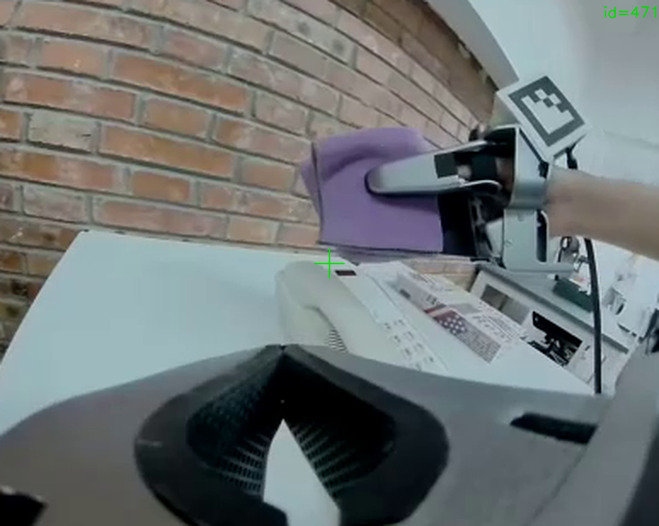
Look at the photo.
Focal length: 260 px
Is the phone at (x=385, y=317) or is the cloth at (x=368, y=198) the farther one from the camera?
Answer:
The phone is farther.
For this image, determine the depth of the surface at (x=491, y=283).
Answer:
It's roughly 126.7 cm from the lens.
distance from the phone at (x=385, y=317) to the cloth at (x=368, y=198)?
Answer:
It comes to 15.9 cm.
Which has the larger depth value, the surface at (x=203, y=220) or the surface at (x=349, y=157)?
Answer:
The farther one is the surface at (x=203, y=220).
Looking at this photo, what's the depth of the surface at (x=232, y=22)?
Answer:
About 29.1 cm.
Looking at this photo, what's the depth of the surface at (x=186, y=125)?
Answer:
That's 33.5 cm.
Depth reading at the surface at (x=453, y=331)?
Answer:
That's 46.3 cm.
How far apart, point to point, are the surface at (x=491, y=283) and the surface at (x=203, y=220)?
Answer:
I'd say 136.1 cm.
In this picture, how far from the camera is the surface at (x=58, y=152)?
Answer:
Maybe 23.3 cm.
